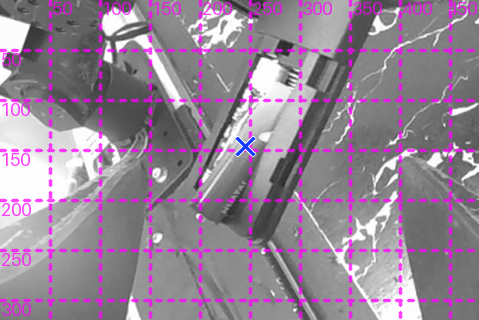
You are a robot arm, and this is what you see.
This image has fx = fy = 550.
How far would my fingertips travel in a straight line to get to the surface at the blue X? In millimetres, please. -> 11 millimetres.
